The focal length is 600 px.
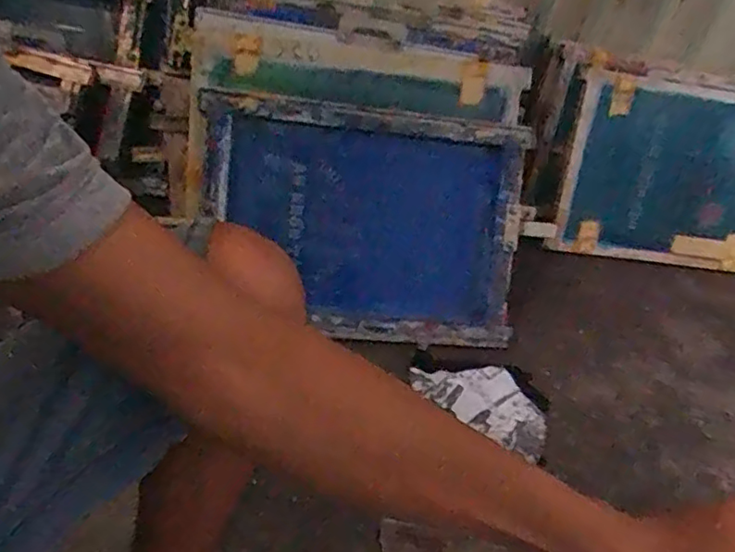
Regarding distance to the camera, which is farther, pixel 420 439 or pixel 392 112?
pixel 392 112

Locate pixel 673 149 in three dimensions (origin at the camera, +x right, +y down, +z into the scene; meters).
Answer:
(0.650, -0.269, 1.284)

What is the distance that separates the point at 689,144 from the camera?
4.153ft

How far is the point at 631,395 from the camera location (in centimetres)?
104.1

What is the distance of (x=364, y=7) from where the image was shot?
3.474 feet

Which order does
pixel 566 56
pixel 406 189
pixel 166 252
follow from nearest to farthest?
pixel 166 252
pixel 406 189
pixel 566 56

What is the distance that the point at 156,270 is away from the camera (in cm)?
31.2

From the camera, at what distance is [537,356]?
3.512 ft

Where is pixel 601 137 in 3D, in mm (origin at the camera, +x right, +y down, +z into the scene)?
(499, -295, 1288)

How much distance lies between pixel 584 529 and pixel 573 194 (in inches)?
45.05

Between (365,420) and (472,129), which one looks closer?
(365,420)

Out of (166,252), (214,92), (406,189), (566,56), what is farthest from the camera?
(566,56)

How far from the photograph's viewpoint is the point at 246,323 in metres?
0.341

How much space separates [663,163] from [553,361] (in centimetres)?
54.6

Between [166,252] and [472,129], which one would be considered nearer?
[166,252]

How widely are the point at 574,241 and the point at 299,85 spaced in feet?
2.293

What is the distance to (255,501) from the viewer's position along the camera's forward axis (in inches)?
29.72

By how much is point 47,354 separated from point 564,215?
1.187 m

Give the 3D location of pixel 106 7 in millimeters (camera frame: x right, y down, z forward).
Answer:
(-444, -456, 1028)

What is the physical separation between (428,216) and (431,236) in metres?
0.036

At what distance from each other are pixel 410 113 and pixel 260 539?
67.0 centimetres

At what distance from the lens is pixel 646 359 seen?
1094 mm

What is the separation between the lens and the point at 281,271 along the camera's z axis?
420mm
